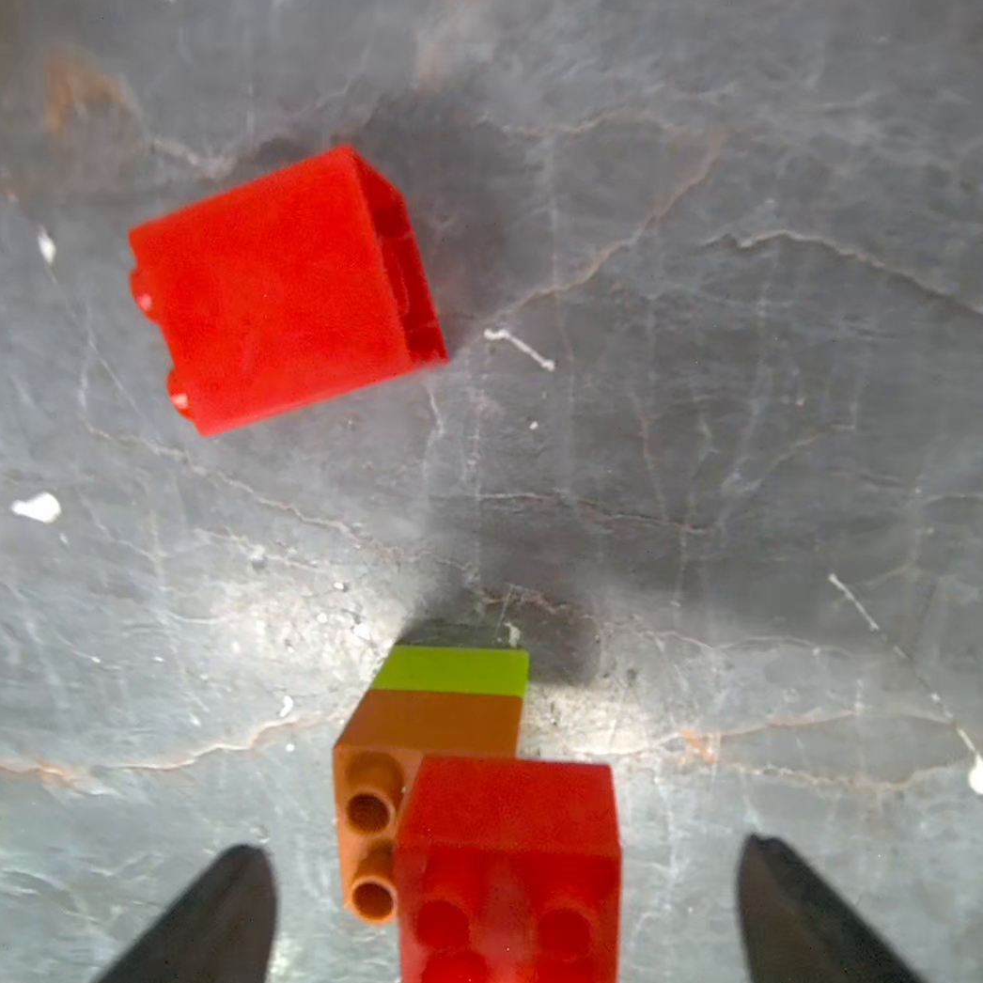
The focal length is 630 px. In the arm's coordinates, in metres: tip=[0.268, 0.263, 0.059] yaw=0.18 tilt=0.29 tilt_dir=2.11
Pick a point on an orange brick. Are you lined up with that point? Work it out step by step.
Orange brick: pixel (402, 725)
Where the gripper would land: (510, 873)
Error right in the picture ≈ -0.022 m
Error up in the picture ≈ 0.011 m
Picture right, in the arm's axes = (cos(yaw), sin(yaw)) = (cos(0.18), sin(0.18)) = (0.984, 0.179)
Picture up, in the arm's axes = (-sin(yaw), cos(yaw)) = (-0.179, 0.984)
Move = error right × picture right + error up × picture up = -0.022 × (0.984, 0.179) + 0.011 × (-0.179, 0.984) = (-0.024, 0.007) m
Target = tip + move = (0.268, 0.263) + (-0.024, 0.007) = (0.244, 0.270) m
Length of the move = √((-0.024)² + 0.007²) = 0.025 m
Lined up (within 0.02 m)? 0.025 ≥ 0.02, so no
